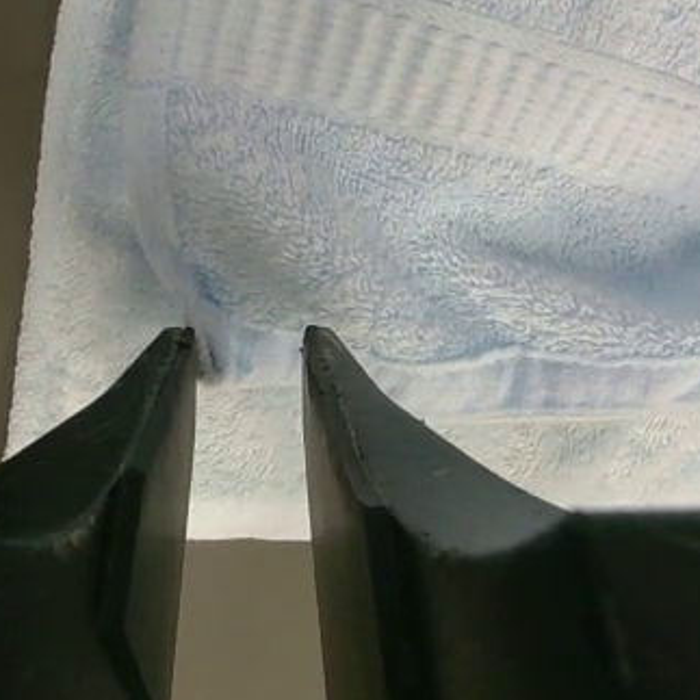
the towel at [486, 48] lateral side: right
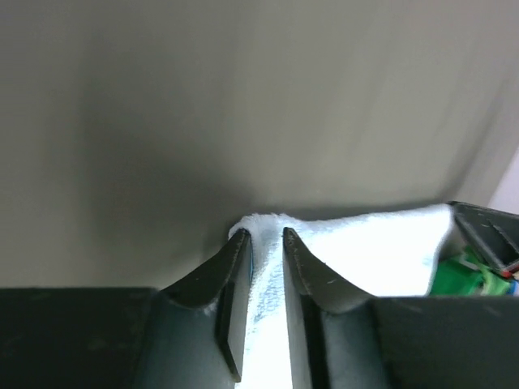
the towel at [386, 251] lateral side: right
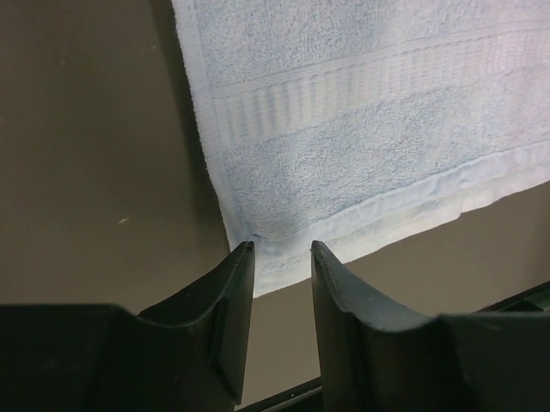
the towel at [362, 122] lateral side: right
